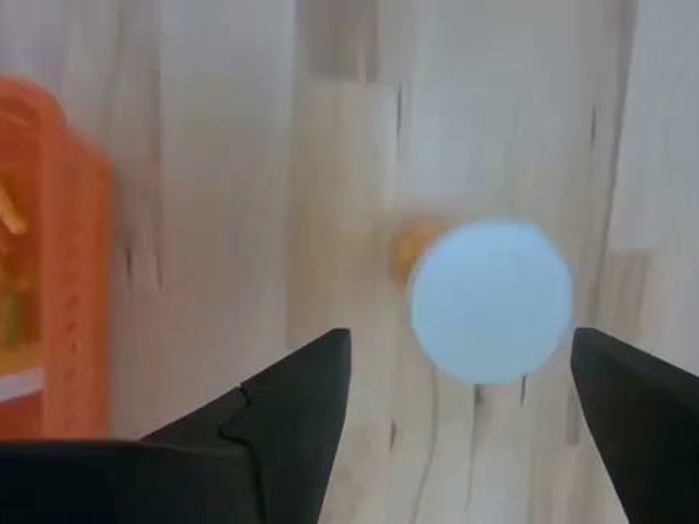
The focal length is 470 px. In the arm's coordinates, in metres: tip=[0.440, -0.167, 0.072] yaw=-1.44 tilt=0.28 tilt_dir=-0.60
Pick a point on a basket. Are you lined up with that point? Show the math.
Basket: at (29, 318)
Going straight down, the gripper lands at: (448, 327)
Offset right in the picture: about -0.132 m
Offset up in the picture: about -0.008 m
Picture right, in the arm's axes = (cos(yaw), sin(yaw)) = (cos(-1.44), sin(-1.44)) = (0.130, -0.991)
Picture up, in the arm's axes = (-sin(yaw), cos(yaw)) = (0.991, 0.130)
Move = offset right * picture right + offset up * picture up = -0.132 * (0.130, -0.991) + (-0.008) * (0.991, 0.130) = (-0.025, 0.130) m
New position = tip + move = (0.440, -0.167) + (-0.025, 0.130) = (0.415, -0.037) m
Length of the move = sqrt((-0.025)^2 + 0.130^2) = 0.132 m
Lined up (within 0.02 m)? 0.132 >= 0.02, so no
